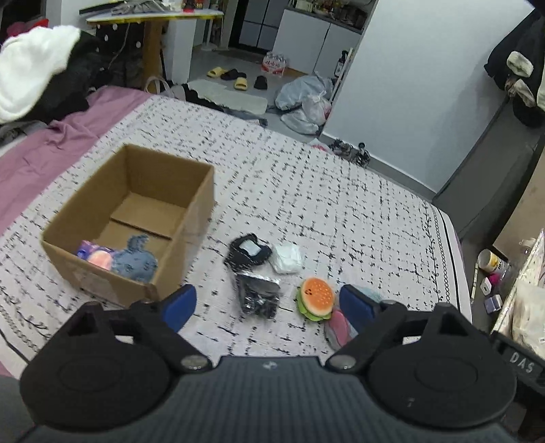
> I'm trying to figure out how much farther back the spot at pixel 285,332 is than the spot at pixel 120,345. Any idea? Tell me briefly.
My estimate is 25.1 centimeters.
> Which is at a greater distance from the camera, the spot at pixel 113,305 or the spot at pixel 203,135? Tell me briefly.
The spot at pixel 203,135, it's more distant.
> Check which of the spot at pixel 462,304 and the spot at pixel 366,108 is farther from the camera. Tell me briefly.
It's the spot at pixel 366,108.
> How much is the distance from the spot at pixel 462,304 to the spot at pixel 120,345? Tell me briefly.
57.8 centimeters or so.
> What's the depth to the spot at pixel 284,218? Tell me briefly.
Roughly 44.3 centimeters.
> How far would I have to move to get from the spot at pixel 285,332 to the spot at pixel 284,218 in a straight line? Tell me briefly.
roughly 20.1 centimeters
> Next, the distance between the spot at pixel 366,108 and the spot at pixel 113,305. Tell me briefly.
I get 151.2 centimeters.
